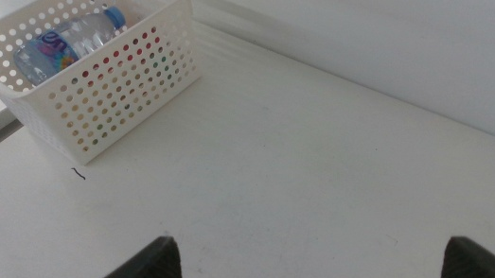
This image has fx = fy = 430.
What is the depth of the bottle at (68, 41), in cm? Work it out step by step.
True span ≈ 16.4 cm
Opposite edges: (20, 71), (119, 10)
Apparent span = √((119 - 20)² + (71 - 10)²) = 116 px
Distance = focal length · true span / apparent span = 430 · 16.4 / 116 = 60.8 cm
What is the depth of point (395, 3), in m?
0.53
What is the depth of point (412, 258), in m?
0.46
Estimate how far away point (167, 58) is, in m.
0.60
